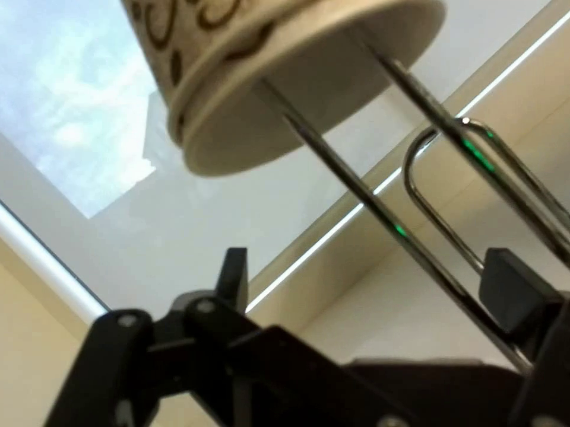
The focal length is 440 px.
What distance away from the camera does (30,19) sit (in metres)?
1.004

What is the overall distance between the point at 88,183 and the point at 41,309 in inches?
12.31

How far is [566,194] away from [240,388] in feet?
1.990

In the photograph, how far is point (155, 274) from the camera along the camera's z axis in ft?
3.415

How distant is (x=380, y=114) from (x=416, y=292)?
445 millimetres

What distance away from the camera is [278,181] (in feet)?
3.267

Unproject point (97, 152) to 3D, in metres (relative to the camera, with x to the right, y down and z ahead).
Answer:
(-0.442, -0.145, 1.026)

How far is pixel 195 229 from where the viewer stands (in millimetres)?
1024

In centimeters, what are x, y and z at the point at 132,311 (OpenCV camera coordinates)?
(-3.9, 2.5, 11.0)

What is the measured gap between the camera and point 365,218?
3.026 feet

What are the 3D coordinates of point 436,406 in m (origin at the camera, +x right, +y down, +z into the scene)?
(0.029, 0.037, 0.084)

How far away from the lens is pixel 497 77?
0.918 metres

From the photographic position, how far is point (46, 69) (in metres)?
1.014

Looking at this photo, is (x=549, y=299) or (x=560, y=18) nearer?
(x=549, y=299)

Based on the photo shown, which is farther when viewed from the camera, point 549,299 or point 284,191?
point 284,191

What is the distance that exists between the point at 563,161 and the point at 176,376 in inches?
27.62

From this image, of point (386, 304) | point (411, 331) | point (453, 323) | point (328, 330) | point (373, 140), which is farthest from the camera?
point (373, 140)

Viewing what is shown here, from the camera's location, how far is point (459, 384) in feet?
0.294

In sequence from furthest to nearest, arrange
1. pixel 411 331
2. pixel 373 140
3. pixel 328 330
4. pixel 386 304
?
pixel 373 140 > pixel 328 330 > pixel 386 304 > pixel 411 331

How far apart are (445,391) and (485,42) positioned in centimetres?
99.5

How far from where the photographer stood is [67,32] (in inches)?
39.57

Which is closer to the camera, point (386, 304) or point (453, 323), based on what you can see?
point (453, 323)

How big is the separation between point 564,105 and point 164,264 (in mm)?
911
